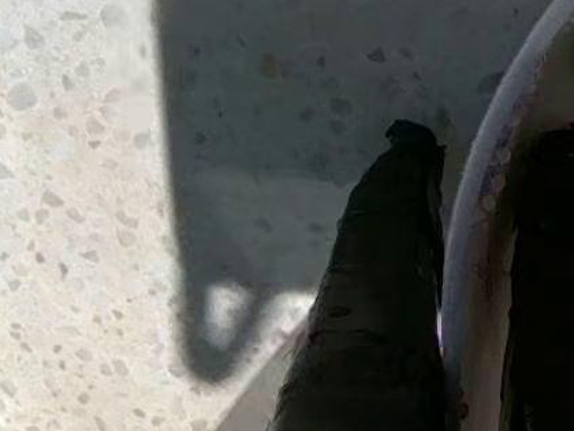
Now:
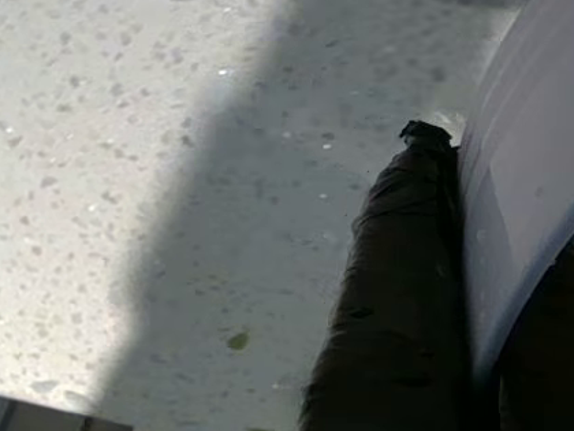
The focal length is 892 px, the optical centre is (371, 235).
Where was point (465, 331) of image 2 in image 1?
on the gripper
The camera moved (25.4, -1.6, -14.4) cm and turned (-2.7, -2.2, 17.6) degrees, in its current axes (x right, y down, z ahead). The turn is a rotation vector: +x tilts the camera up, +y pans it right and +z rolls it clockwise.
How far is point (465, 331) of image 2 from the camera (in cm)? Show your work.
Same point in image 1: it moves with the camera, so can't triangulate
Depth by eye ≈ 10.0 cm
